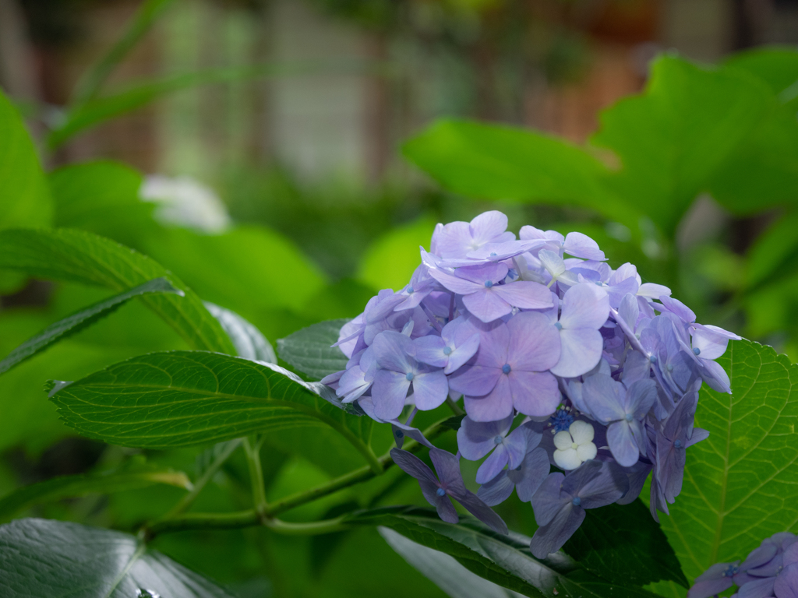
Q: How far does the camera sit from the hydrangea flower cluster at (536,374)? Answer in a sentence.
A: It's 32.6 cm away.
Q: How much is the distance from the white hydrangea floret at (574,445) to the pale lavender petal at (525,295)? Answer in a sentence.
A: It's about 5.5 cm.
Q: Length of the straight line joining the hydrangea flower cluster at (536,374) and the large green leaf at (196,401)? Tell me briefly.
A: Looks like 13.1 cm.
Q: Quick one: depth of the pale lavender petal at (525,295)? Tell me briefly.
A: Looks like 33.8 cm.
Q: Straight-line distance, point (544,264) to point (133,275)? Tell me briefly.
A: Best guess: 18.9 cm.
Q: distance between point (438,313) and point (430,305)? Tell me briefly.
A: Roughly 0.5 cm in a straight line.
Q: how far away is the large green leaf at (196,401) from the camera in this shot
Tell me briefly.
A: Looks like 36.5 cm.
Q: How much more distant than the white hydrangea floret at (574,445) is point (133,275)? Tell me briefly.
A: About 10.2 cm further away.
